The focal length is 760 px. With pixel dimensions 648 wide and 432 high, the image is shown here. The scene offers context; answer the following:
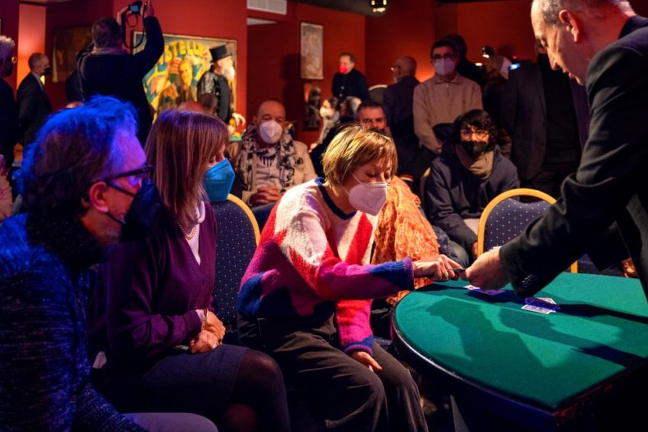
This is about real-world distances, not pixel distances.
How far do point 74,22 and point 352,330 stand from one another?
10103 mm

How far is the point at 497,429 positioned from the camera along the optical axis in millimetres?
1805

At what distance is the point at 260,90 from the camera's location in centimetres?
1495

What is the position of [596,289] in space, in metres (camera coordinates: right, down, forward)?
(0.89, 0.24, 2.43)

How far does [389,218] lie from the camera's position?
3088 mm

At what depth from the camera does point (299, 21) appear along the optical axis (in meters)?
14.3

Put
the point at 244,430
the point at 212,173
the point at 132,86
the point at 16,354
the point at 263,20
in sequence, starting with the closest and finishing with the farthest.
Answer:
the point at 16,354 < the point at 244,430 < the point at 212,173 < the point at 132,86 < the point at 263,20

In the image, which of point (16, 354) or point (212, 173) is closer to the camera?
point (16, 354)

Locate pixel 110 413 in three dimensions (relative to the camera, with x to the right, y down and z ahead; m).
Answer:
(-0.44, 0.41, 1.57)

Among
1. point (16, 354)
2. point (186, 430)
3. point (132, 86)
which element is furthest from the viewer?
point (132, 86)

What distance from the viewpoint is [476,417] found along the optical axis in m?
1.86

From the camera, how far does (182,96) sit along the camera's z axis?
1169 cm

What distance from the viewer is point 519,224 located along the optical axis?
11.3 feet

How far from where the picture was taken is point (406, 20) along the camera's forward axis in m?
15.6

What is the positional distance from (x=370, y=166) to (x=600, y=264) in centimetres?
81

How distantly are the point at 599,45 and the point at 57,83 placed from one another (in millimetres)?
11428

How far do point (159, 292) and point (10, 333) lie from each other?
1.00 m

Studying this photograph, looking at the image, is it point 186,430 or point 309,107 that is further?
point 309,107

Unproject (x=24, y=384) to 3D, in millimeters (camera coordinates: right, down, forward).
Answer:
(-475, 267, 1219)

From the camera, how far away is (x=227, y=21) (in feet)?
40.3

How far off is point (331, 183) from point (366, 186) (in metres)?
0.14

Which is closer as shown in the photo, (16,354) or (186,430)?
(16,354)

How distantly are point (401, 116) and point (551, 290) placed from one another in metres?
4.07
